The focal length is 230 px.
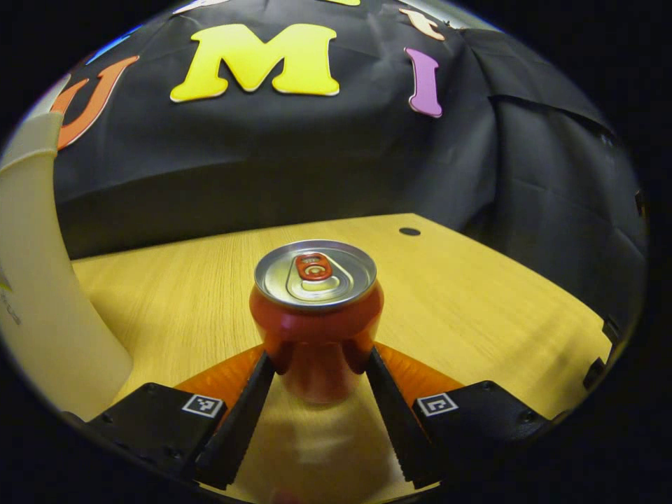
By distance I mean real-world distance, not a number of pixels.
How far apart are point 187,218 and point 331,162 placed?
0.35 m

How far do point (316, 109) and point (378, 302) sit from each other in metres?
0.47

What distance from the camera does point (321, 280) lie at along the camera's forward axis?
8.7 centimetres

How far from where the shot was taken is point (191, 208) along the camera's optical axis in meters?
0.39

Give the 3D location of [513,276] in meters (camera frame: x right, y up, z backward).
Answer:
(0.346, -0.051, -0.332)

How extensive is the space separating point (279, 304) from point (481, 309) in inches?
11.57

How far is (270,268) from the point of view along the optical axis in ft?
0.29

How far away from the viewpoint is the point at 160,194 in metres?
0.33

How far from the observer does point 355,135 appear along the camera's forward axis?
1.481 ft

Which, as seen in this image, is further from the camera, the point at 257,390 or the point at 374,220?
the point at 374,220

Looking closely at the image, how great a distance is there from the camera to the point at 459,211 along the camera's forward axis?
700 millimetres

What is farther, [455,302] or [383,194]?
[383,194]

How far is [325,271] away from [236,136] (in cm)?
41.5

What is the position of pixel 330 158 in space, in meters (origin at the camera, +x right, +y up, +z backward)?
(-0.009, 0.236, -0.459)

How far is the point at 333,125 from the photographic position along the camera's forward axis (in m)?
0.42

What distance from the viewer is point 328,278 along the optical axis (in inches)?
3.47

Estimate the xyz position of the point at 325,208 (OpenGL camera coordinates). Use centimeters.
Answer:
(-2.6, 11.8, -53.1)

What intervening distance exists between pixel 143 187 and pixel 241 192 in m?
0.22

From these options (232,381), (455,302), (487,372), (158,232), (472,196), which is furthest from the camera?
(472,196)

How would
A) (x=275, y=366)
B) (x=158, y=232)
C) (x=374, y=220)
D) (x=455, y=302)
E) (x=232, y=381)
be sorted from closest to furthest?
(x=232, y=381) → (x=275, y=366) → (x=455, y=302) → (x=158, y=232) → (x=374, y=220)

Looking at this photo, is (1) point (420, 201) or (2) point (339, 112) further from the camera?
(1) point (420, 201)

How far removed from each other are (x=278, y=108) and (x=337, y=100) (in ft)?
0.45

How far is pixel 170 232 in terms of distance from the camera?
39.7 centimetres
